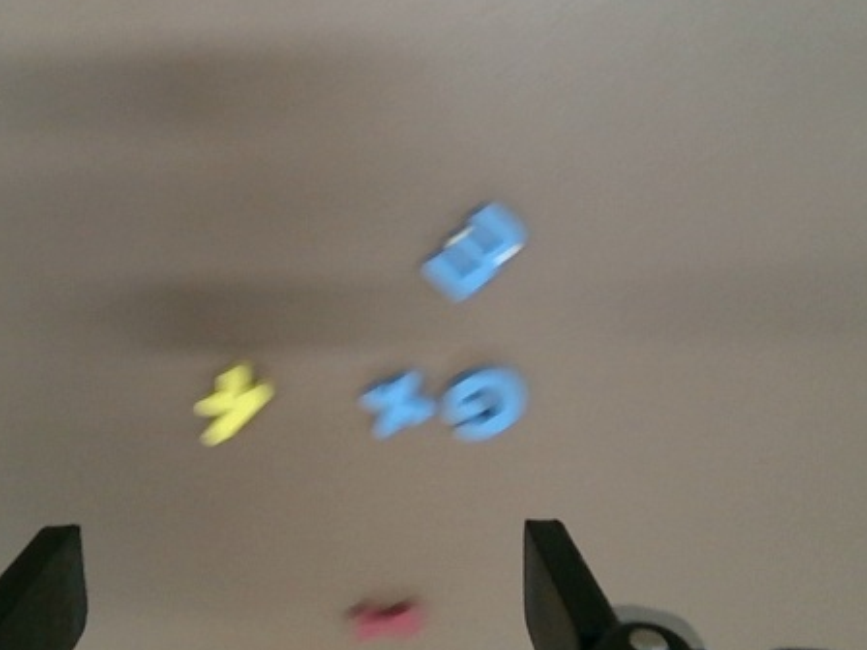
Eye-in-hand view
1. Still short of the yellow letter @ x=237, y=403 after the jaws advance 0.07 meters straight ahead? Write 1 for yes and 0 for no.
1
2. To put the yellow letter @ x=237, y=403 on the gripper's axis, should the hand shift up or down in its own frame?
down
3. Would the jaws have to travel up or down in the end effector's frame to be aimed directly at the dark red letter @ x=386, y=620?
down
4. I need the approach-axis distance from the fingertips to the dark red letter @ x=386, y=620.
roughly 0.194 meters
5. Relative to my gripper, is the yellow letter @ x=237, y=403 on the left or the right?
left
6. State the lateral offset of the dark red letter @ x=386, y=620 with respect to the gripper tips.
0.029 meters to the right
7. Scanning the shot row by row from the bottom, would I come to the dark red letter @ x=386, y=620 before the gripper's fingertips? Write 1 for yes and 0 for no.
1
